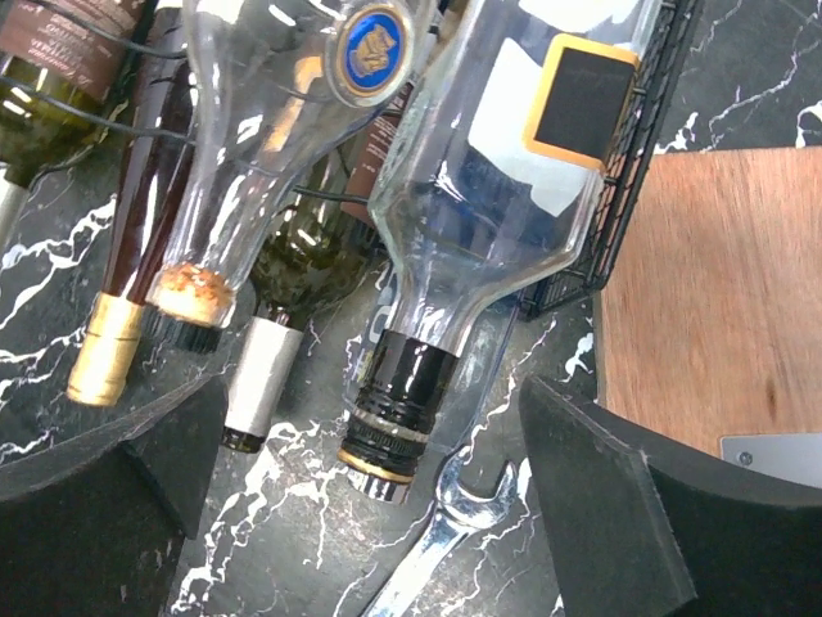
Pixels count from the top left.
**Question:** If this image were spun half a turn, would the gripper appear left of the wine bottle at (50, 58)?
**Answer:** yes

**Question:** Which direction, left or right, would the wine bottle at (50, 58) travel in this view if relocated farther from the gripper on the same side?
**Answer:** left

